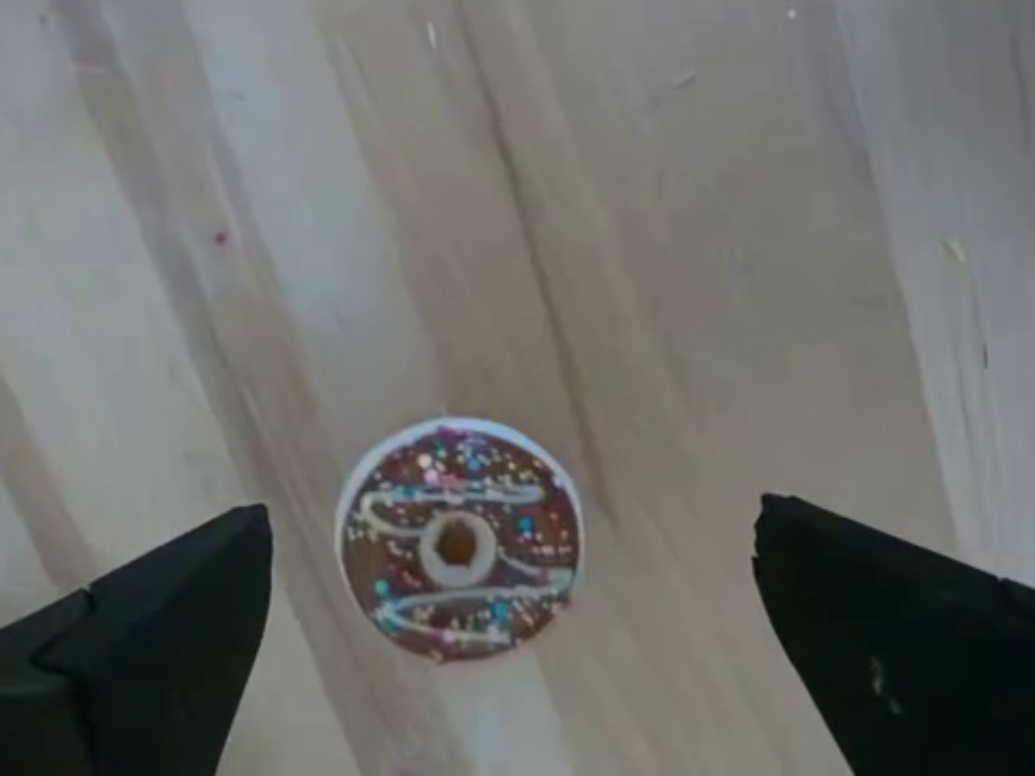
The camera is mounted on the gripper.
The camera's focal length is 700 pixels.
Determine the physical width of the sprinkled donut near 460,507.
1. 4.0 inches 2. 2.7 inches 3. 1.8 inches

3

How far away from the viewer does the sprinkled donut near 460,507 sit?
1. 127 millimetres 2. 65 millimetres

1

